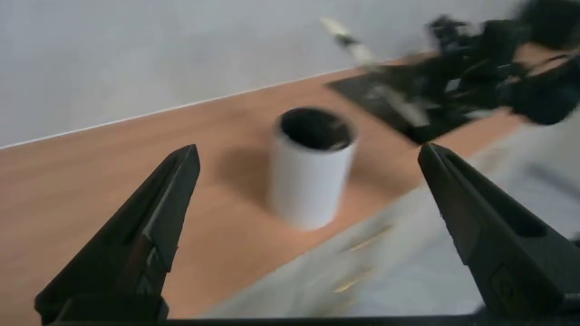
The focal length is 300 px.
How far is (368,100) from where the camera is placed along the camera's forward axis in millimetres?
1009

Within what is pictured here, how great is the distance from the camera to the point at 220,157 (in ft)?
2.360

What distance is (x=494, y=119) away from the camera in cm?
98.7

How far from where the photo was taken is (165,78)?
80.6 cm

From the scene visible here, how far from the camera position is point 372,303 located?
129.5 cm

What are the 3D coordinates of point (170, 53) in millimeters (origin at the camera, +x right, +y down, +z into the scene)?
(-312, -296, 776)

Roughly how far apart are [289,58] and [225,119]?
0.348 m

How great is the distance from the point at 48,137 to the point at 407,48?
4.716 ft

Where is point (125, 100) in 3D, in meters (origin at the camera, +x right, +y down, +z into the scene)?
(-0.435, -0.175, 0.780)

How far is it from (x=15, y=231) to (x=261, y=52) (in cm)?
75.0

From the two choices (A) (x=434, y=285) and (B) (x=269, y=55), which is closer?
(B) (x=269, y=55)

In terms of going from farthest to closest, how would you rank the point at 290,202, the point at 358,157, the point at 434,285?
1. the point at 434,285
2. the point at 358,157
3. the point at 290,202

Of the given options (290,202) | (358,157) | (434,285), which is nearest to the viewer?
(290,202)

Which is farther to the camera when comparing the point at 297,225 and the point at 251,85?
the point at 251,85

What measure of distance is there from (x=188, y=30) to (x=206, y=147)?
31.4 cm

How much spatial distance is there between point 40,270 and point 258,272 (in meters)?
0.355

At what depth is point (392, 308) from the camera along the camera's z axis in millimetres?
1291

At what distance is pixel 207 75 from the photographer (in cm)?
87.7

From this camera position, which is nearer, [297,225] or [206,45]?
[297,225]

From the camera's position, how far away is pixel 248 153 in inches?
29.08

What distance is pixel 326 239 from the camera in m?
0.566

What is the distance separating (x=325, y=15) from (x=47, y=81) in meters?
0.801

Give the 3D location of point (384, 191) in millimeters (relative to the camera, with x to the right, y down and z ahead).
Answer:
(224, 61, 683)
